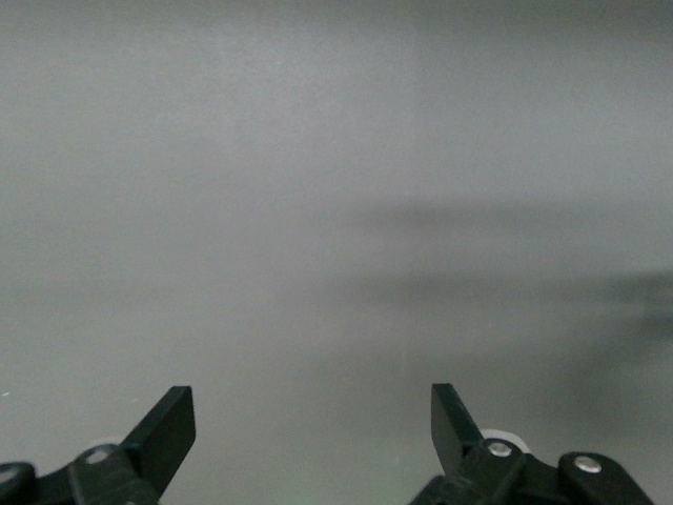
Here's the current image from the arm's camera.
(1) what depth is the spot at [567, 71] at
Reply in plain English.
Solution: Close to 0.434 m.
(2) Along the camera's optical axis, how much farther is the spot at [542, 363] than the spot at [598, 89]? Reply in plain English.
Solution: 0.100 m.
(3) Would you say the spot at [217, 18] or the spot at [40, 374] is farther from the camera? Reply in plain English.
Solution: The spot at [40, 374] lies farther out.
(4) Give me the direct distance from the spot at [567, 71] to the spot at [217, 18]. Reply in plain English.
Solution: Just about 0.379 m.
